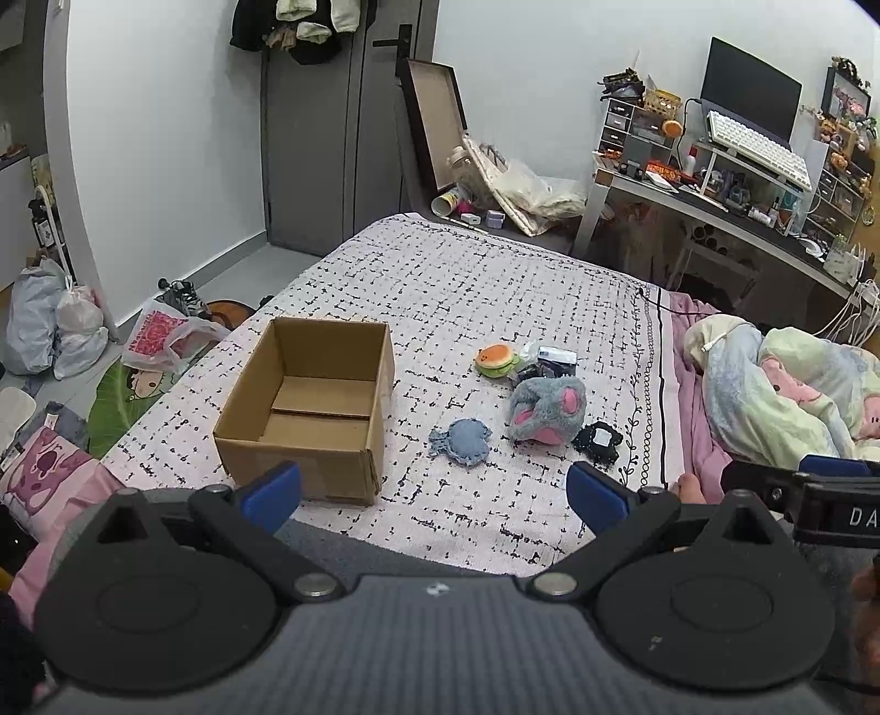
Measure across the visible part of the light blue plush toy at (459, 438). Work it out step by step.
True span ≈ 6.9 cm
Opposite edges: (431, 431), (489, 447)
Span in pixels = √((489 − 431)² + (447 − 431)²) = 60 px
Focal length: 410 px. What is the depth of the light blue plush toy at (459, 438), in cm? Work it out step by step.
Distance from the camera = focal length × true span / span in pixels = 410 × 6.9 / 60 = 47.1 cm
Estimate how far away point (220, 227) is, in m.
1.471
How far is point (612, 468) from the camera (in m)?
0.450
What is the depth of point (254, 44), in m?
1.060
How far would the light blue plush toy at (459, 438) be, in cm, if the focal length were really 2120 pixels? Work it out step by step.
Distance from the camera = focal length × true span / span in pixels = 2120 × 6.9 / 60 = 243.8 cm
